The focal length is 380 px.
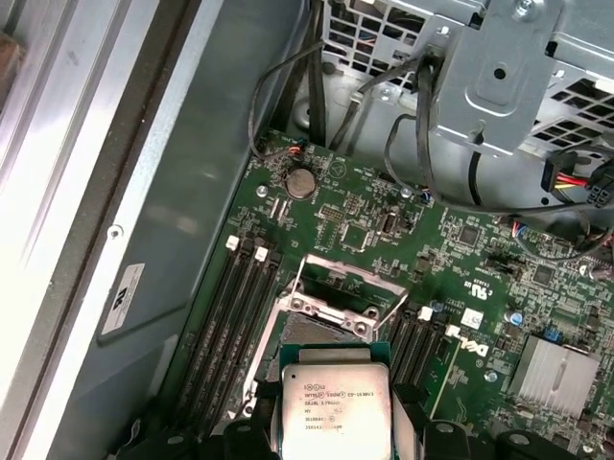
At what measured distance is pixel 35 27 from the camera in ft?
0.969

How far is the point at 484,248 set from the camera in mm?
264

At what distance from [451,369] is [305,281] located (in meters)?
0.119

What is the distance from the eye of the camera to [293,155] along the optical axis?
0.877 feet

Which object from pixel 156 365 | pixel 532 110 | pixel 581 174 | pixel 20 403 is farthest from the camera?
pixel 581 174

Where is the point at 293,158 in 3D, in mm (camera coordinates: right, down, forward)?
(-10, -54, 268)

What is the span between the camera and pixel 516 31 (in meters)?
0.184

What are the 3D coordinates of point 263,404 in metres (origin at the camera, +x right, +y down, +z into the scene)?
(-0.015, 0.057, 0.127)

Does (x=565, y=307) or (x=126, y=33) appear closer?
(x=565, y=307)

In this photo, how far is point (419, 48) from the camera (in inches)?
8.62

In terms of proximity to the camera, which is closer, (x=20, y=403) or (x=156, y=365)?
(x=20, y=403)

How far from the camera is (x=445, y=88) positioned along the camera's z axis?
0.184 metres

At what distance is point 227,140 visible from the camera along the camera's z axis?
214 mm

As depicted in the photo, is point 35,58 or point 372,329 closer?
point 372,329

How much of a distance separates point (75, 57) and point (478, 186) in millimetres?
325

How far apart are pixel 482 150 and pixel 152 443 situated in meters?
0.188

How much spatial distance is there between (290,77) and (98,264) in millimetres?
215

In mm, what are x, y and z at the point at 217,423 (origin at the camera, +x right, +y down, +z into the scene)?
(-63, 132, 264)

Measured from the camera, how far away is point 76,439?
172 millimetres

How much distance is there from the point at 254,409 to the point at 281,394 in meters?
0.021

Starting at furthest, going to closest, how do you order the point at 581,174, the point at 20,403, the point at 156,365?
the point at 581,174 > the point at 156,365 > the point at 20,403

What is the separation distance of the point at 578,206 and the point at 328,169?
165mm

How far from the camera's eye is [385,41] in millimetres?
227
